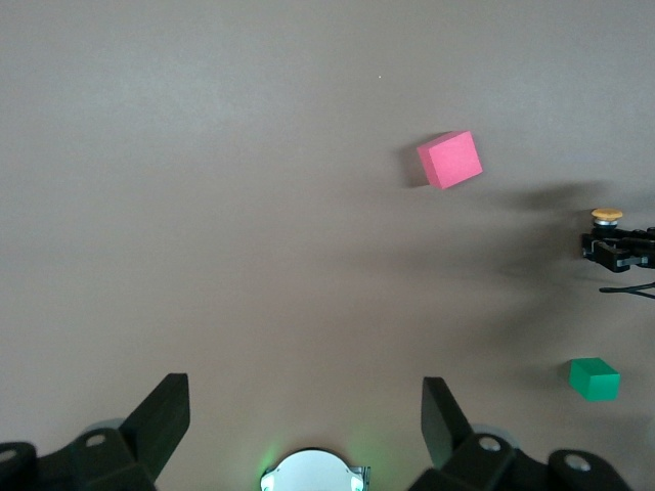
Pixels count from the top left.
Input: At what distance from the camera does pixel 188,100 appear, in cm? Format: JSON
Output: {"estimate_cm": 55.0}
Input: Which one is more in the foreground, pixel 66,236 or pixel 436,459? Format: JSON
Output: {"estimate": "pixel 436,459"}
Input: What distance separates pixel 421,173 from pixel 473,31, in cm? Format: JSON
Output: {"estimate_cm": 20.2}
